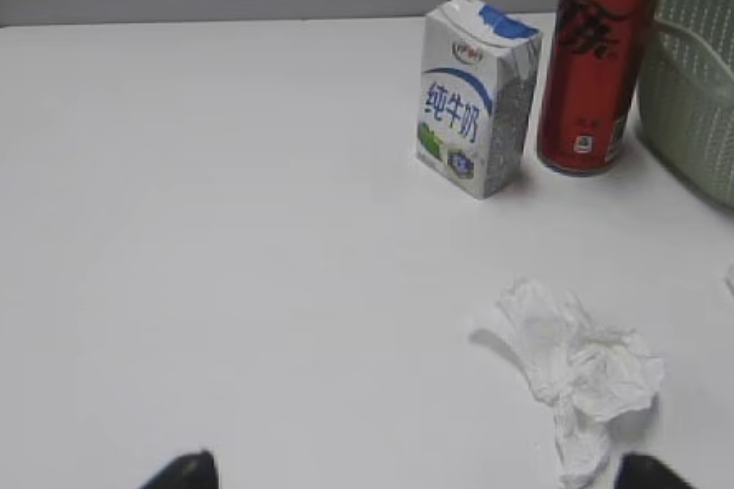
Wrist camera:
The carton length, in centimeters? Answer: 11.5 centimetres
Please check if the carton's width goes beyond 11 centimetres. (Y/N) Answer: N
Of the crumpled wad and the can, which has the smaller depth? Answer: the crumpled wad
